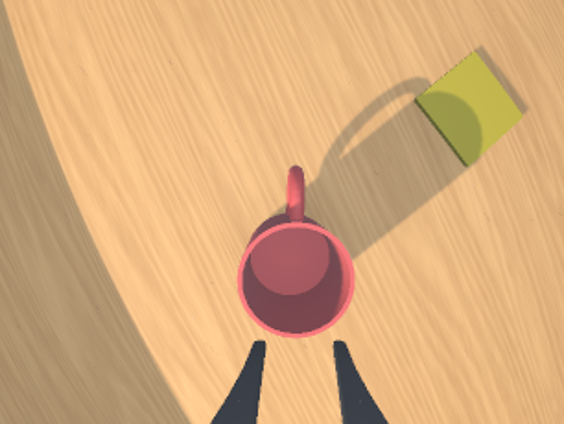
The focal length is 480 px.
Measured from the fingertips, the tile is 0.314m away.
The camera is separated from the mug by 0.401m.
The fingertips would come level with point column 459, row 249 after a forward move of 0.253m.
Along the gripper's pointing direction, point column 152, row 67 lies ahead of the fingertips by 0.268m.
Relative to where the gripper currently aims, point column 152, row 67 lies 0.127m left and 0.110m up.
